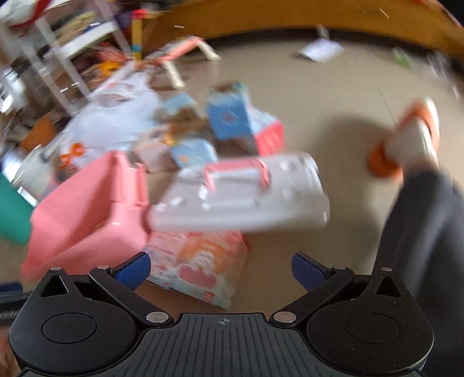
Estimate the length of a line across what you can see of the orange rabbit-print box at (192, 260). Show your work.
Physical size ≈ 8.8 cm
Opposite edges: (182, 292), (202, 232)
Apparent size = sqrt((202 - 182)^2 + (292 - 232)^2) = 63 px
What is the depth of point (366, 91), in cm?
49.6
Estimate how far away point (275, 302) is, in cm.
28.1
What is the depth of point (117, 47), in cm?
95.0
